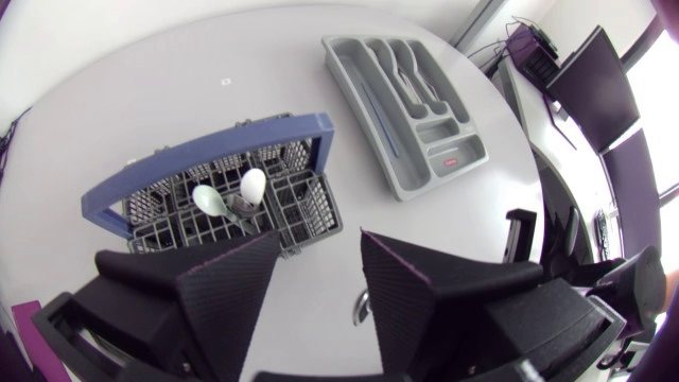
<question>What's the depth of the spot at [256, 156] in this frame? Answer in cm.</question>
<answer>Approximately 24.2 cm</answer>
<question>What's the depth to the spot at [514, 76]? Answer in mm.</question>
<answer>Approximately 789 mm</answer>
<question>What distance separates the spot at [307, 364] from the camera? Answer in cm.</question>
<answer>Approximately 26.6 cm</answer>
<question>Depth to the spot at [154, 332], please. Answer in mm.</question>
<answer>Approximately 27 mm</answer>
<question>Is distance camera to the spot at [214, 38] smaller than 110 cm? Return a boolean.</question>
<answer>True</answer>
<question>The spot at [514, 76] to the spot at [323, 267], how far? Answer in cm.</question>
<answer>Approximately 112.0 cm</answer>
